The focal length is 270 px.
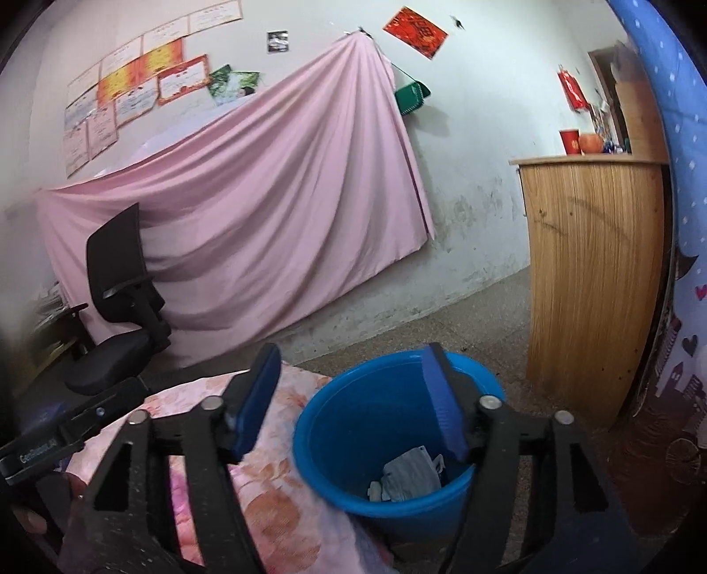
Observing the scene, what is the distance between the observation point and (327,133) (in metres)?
1.06

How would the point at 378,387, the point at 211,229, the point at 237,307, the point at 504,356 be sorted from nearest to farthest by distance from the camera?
1. the point at 378,387
2. the point at 504,356
3. the point at 211,229
4. the point at 237,307

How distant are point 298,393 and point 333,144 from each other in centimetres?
101.5

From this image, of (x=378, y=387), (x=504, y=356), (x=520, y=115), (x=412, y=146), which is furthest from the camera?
(x=520, y=115)

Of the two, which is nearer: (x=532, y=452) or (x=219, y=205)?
(x=532, y=452)

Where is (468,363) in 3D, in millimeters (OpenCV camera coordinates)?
(171, 118, 349)

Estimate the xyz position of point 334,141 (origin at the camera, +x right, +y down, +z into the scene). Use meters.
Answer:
(-0.062, -0.603, 1.061)

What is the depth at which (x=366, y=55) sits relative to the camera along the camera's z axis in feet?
3.18

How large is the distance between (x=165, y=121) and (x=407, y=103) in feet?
3.69

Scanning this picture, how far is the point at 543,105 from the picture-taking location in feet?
4.37

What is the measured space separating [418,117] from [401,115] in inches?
6.70

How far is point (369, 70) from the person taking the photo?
3.245 feet

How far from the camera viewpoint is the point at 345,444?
381mm

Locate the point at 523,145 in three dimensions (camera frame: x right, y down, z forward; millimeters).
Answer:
(1153, -897, 1351)

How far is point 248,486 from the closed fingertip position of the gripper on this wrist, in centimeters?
20.3

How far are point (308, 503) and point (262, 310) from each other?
994mm

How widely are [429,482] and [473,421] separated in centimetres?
44.1

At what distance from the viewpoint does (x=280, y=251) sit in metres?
1.12

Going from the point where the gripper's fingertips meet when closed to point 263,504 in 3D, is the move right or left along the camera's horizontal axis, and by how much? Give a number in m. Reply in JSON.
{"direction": "left", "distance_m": 0.080}

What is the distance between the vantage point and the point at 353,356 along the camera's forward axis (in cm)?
126.1

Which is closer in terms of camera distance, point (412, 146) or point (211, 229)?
point (211, 229)

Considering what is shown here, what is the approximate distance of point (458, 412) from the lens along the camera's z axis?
0.07 metres

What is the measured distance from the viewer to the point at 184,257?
992 mm

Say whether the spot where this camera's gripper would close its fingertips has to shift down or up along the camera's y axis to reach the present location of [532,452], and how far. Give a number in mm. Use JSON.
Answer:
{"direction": "down", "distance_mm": 18}

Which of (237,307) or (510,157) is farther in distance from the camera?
(510,157)

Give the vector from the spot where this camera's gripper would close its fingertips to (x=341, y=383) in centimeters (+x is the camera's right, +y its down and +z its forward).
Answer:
(-1.3, 12.4, 27.4)

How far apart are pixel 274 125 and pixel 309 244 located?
54.5 centimetres
